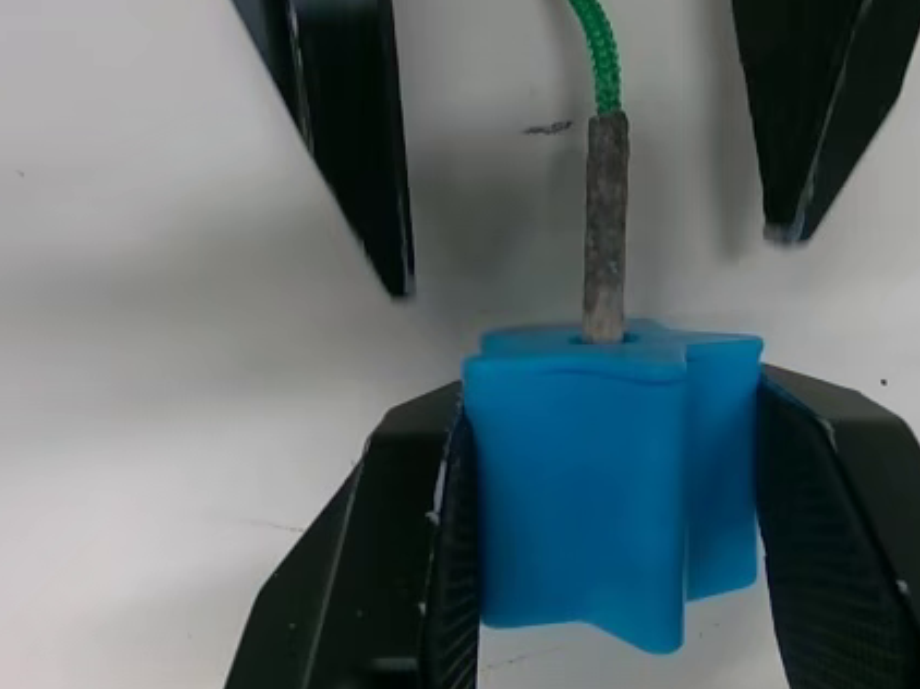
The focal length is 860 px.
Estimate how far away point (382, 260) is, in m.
0.087
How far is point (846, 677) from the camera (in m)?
0.068
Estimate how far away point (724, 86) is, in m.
0.114
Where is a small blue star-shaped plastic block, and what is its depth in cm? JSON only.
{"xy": [613, 448], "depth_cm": 8.2}
